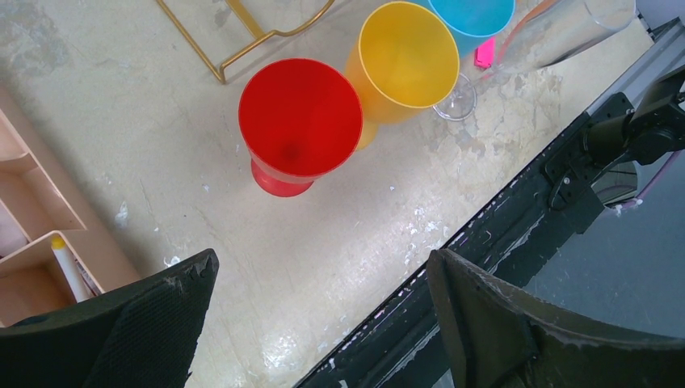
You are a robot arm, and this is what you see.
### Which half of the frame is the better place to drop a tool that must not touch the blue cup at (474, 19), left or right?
left

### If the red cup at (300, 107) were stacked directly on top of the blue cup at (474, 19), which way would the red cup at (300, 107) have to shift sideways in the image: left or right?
right

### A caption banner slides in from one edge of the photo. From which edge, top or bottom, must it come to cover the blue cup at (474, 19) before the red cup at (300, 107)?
top

